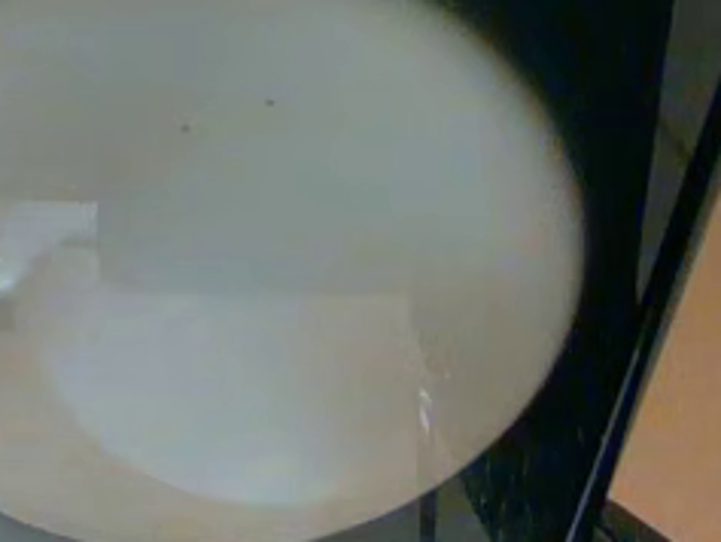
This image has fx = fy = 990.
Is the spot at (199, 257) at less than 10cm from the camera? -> Yes
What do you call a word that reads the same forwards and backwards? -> A word that reads the same in both directions is called a palindrome.
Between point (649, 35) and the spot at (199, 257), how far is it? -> A straight line from the spot at (199, 257) to point (649, 35) would be 3.4cm long.
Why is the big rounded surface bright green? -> It isn't green; it's whitish-grey.
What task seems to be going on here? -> No clear task can be made out, just a close view of a pale, rounded surface.
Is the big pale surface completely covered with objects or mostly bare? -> Mostly bare
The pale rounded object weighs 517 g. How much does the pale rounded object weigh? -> 517 g
